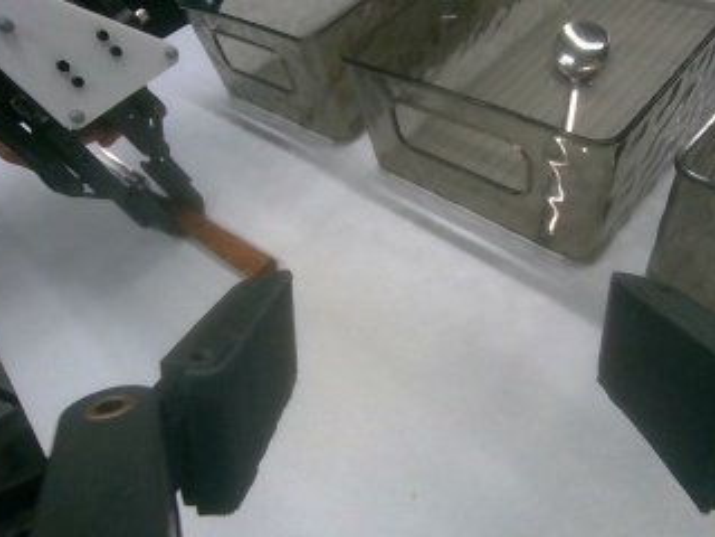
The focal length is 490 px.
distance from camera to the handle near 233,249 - 28.6 cm
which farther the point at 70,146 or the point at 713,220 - The point at 70,146
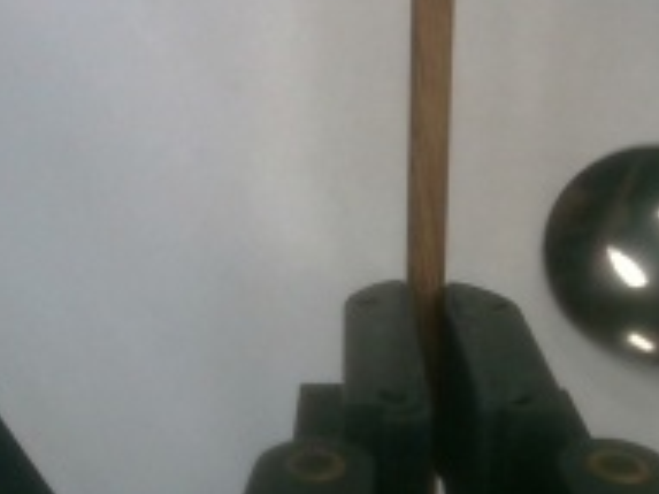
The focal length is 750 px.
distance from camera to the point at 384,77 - 14.1 cm
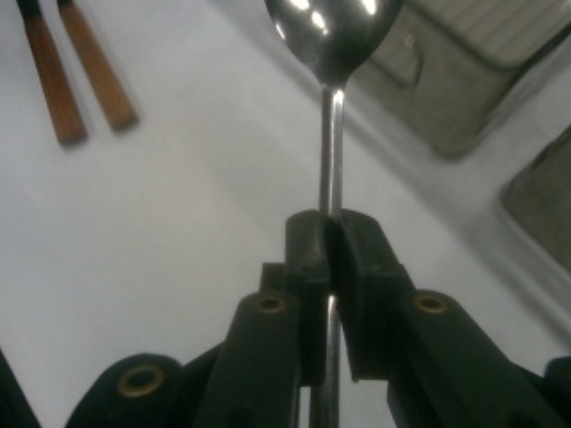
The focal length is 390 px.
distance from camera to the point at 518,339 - 16.8 cm
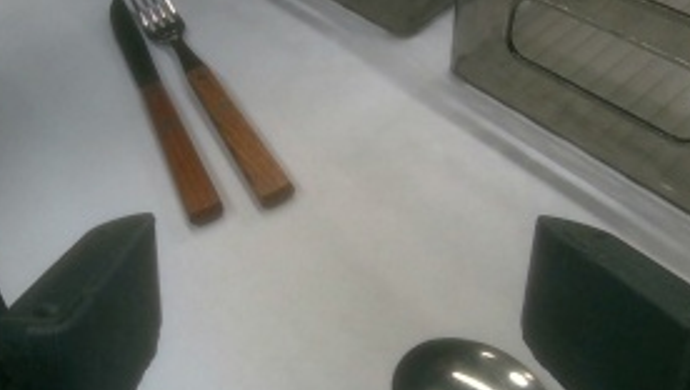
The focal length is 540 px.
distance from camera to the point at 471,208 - 23.6 cm
